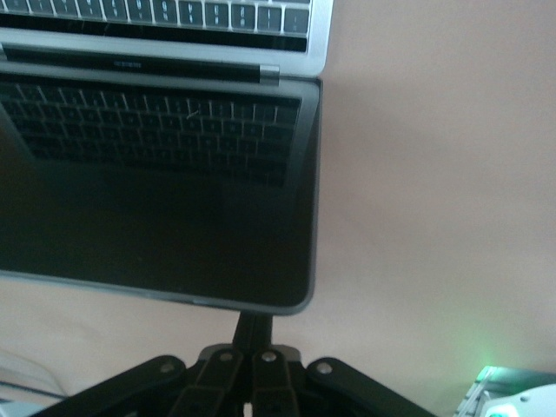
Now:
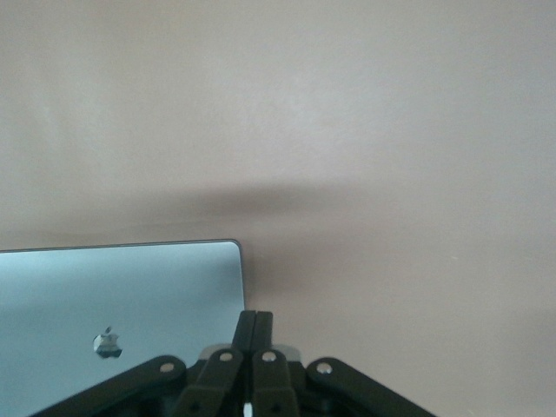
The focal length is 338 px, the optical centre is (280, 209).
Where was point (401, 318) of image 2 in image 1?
out of view
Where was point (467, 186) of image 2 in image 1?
out of view
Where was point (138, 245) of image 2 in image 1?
out of view
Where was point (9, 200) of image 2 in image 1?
out of view
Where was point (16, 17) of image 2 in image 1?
out of view
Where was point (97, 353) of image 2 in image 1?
out of view
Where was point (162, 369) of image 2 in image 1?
on the gripper
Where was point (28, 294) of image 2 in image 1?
out of view
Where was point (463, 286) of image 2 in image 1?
out of view
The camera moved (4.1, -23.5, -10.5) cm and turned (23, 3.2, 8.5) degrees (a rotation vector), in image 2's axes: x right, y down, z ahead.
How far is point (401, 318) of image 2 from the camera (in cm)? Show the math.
In image 1: out of view, so can't triangulate
Estimated depth ≈ 36.6 cm
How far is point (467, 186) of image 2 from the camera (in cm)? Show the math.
In image 1: out of view, so can't triangulate
Estimated depth ≈ 34.4 cm
